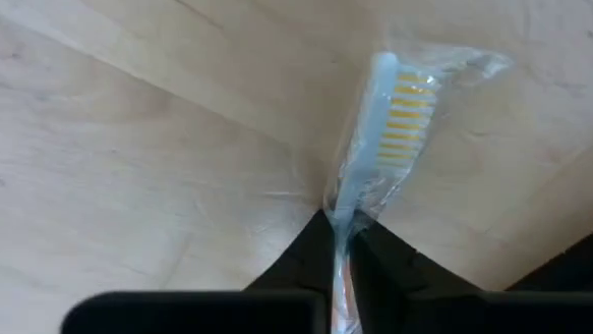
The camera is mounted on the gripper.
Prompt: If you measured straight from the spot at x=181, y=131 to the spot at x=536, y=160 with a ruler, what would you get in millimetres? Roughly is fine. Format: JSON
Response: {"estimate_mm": 84}

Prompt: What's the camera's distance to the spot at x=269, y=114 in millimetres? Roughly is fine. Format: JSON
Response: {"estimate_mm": 69}

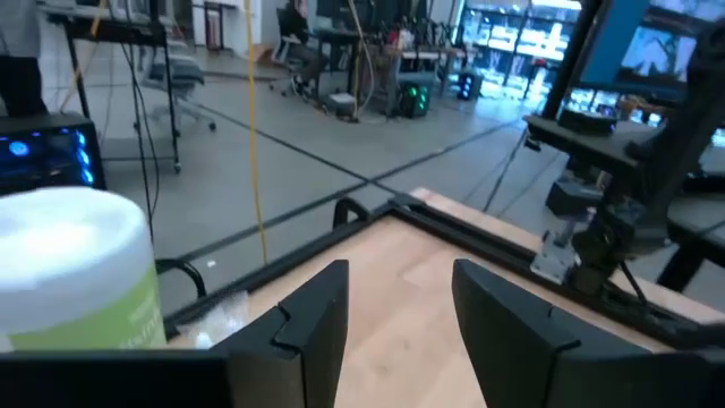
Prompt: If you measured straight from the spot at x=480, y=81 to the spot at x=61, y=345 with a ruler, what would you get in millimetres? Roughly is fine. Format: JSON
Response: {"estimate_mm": 6164}

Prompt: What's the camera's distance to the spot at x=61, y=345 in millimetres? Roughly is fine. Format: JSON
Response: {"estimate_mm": 203}

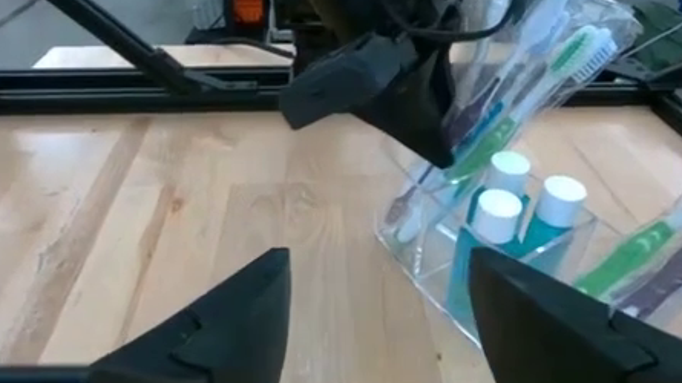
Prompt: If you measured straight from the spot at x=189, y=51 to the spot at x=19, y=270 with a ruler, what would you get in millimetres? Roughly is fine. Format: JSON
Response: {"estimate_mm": 379}

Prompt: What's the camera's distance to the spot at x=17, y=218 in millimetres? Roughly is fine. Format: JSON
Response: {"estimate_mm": 384}

